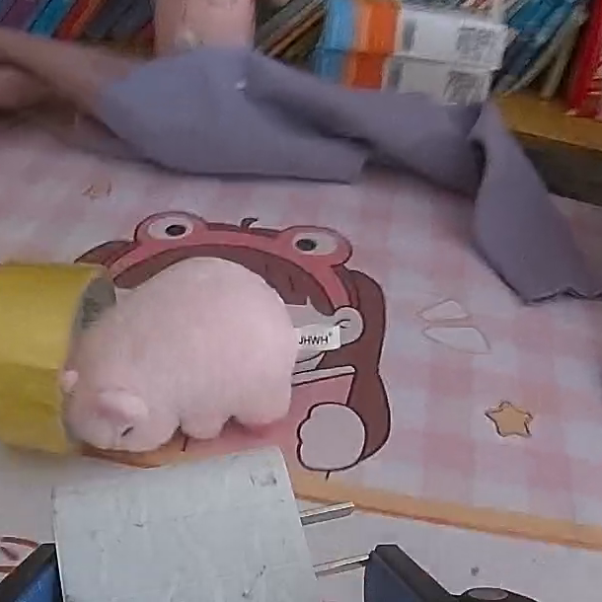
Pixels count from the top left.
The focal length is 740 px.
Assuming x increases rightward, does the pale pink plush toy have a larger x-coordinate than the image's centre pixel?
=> no
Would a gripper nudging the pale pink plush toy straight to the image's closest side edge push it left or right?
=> left
